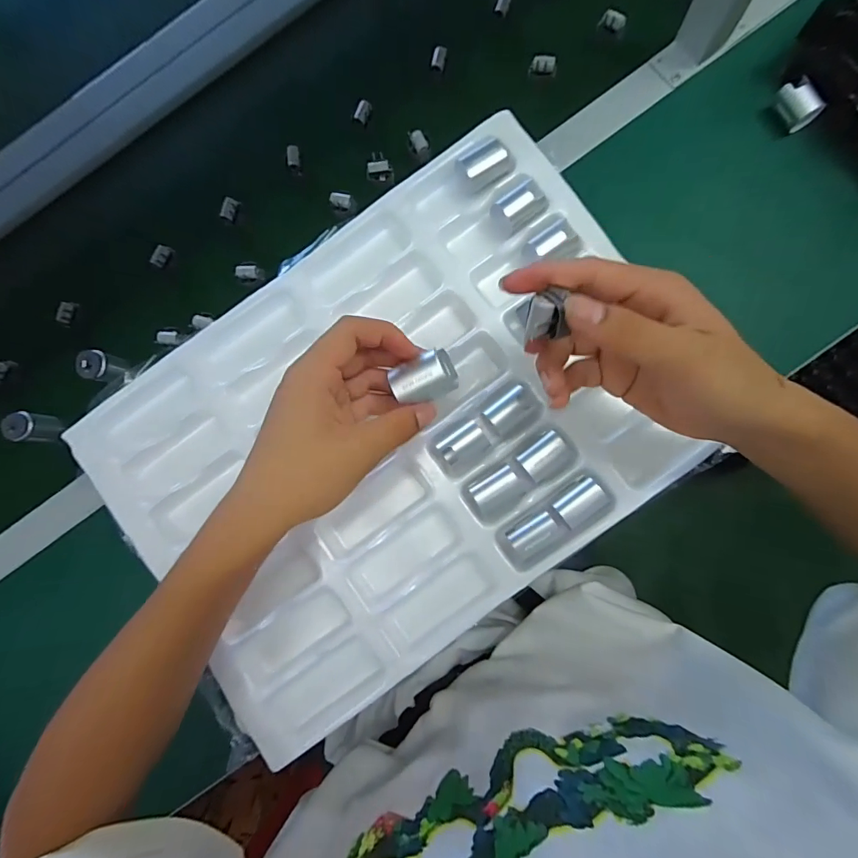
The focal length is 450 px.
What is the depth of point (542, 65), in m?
0.464
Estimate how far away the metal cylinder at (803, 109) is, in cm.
43.3
